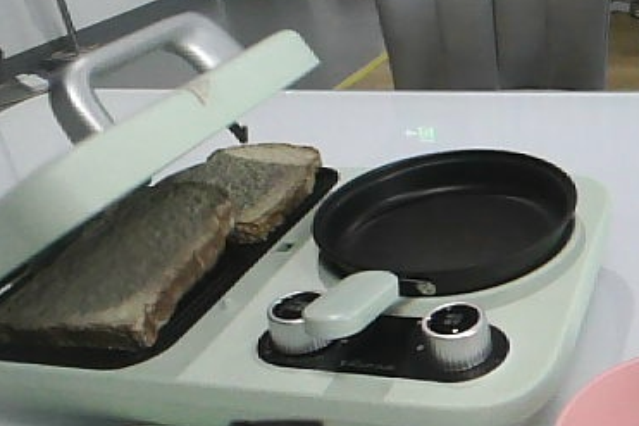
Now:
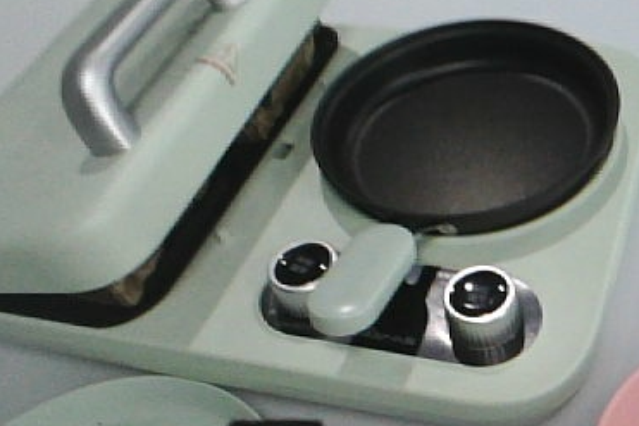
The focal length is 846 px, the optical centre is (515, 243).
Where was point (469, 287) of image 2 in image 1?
[445, 314]
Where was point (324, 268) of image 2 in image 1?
[317, 307]
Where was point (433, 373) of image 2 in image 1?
[410, 388]
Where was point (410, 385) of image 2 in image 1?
[390, 398]
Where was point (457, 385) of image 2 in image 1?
[431, 396]
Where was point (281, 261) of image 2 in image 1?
[279, 303]
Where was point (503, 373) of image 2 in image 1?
[474, 386]
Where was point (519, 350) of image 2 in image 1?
[488, 371]
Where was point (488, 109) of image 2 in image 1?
[467, 216]
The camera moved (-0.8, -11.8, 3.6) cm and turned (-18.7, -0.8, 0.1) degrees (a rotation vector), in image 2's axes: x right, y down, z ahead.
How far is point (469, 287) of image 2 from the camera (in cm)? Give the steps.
Same point in image 1: (445, 314)
Lens distortion: small
With the camera's turn undone = (445, 314) rotated by (18.7, 0.8, -0.1) degrees = (455, 34)
Disparity in y = 34 - 287 = -253 px
Pixels from centre = 34 - 243 = -209 px
Depth = (focal length · move down - pixels from centre · move ahead) / disparity = (846 · (-11.8) - (-209) · 3.6) / (-253) = (-9982.8 - (-752.4)) / (-253) = -9230.4 / (-253) = 36.5 cm
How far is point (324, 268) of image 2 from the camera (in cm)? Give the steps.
Same point in image 1: (317, 307)
Lens distortion: small
With the camera's turn undone = (317, 307) rotated by (18.7, 0.8, -0.1) degrees = (324, 27)
Disparity in y = 27 - 268 = -241 px
Pixels from centre = 27 - 243 = -216 px
Depth = (focal length · move down - pixels from centre · move ahead) / disparity = (846 · (-11.8) - (-216) · 3.6) / (-241) = (-9982.8 - (-777.6)) / (-241) = -9205.2 / (-241) = 38.2 cm
